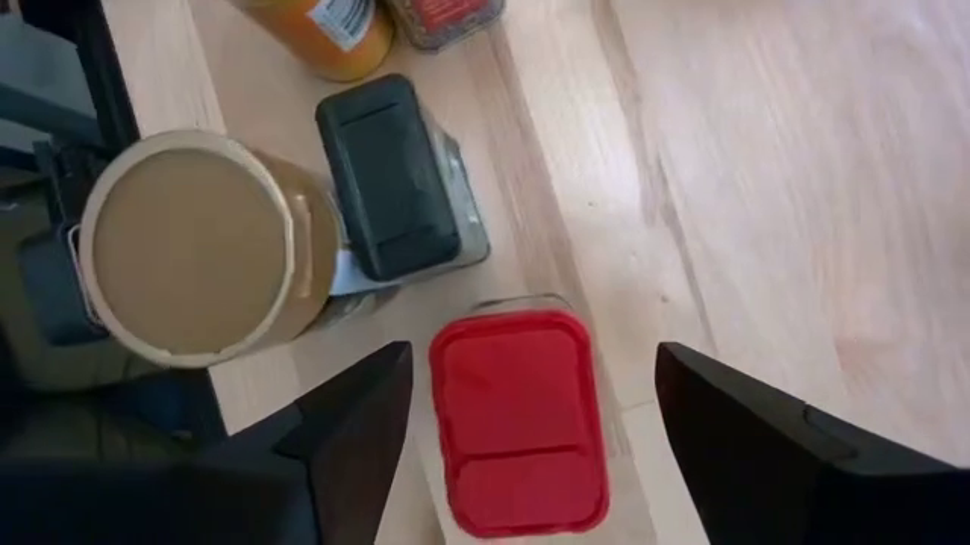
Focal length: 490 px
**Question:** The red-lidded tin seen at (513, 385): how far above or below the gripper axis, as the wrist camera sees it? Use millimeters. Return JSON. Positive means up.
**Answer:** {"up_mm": -23}

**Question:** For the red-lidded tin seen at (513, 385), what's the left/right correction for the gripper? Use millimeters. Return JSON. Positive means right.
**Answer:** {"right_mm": -4}

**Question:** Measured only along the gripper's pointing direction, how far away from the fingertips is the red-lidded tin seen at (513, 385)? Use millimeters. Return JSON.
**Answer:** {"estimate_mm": 24}

